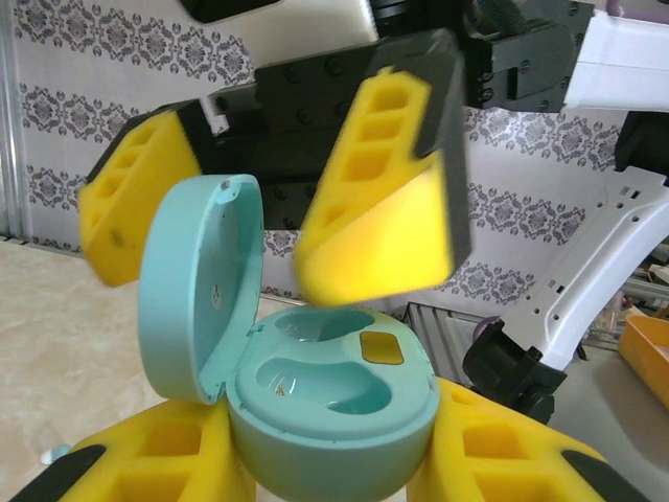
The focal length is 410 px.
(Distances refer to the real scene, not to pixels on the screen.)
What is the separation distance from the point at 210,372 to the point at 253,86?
0.126 m

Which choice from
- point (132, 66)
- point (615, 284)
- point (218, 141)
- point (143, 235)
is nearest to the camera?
point (143, 235)

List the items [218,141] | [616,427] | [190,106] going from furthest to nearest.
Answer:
[616,427]
[218,141]
[190,106]

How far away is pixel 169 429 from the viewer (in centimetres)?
7.0

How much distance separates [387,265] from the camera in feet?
0.298

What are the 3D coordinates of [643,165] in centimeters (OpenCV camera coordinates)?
(28.4, -8.0, 36.6)

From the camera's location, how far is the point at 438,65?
106mm

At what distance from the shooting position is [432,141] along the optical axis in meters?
0.089

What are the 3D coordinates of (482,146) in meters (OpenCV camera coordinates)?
(0.245, -0.170, 0.649)

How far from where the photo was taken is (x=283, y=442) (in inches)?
2.44

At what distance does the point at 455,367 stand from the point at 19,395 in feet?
1.757

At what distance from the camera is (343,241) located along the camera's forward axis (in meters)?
0.085

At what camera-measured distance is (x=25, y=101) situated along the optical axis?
655mm

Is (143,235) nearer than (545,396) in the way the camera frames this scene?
Yes

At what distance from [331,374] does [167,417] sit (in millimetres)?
31

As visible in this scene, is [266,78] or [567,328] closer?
[266,78]

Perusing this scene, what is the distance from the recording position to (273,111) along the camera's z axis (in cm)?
15.6

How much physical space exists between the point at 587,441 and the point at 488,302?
277 millimetres

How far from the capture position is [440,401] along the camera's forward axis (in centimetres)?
7.7

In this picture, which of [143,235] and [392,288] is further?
[143,235]

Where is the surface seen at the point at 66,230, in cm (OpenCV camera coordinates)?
(-47.7, -4.4, 74.4)

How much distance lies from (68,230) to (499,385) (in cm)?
74.8

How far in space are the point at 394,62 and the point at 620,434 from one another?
25.74 inches
